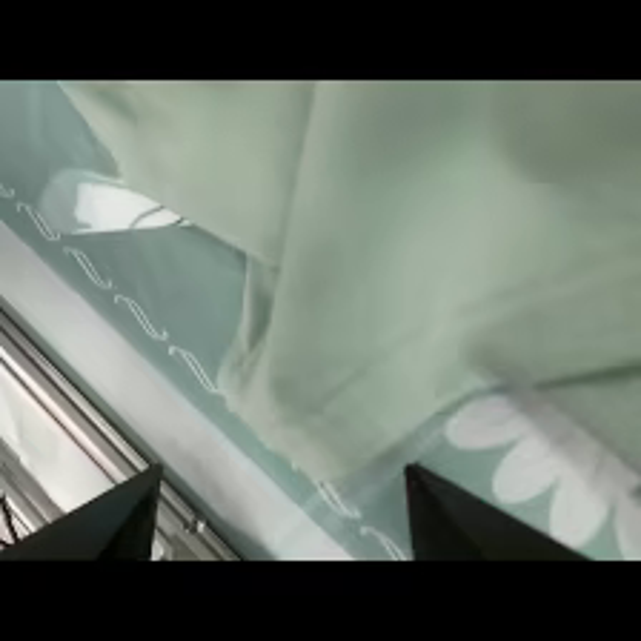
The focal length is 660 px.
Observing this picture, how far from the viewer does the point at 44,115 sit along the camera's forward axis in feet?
0.901

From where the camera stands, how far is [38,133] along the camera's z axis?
0.283 metres

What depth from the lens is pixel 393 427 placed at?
0.727 ft

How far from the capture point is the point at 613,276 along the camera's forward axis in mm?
153

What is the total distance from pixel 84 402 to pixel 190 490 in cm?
8.5

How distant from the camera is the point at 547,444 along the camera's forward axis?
0.603 feet

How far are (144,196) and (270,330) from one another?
0.244ft

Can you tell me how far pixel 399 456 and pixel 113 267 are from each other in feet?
0.498

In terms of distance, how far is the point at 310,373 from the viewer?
0.236 m

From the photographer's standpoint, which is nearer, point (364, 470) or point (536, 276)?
point (536, 276)

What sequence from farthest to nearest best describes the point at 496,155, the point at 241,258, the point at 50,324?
the point at 50,324
the point at 241,258
the point at 496,155

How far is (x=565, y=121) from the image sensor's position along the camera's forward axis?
14.5 cm

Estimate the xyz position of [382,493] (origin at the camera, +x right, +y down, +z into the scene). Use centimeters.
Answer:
(3.8, 5.0, 24.0)

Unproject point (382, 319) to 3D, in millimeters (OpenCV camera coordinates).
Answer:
(32, -12, 204)

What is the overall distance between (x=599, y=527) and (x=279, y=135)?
0.147m

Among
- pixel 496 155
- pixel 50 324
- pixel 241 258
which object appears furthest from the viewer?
pixel 50 324

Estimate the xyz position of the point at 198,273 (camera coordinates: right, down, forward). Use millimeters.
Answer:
(-31, -32, 254)

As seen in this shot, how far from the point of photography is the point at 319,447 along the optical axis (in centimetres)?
25.3

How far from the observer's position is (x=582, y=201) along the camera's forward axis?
0.492 feet

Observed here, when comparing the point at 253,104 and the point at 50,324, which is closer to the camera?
the point at 253,104

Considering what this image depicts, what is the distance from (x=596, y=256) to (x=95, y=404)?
282 millimetres

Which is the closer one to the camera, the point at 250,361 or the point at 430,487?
the point at 430,487

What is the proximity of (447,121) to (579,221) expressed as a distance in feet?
0.132
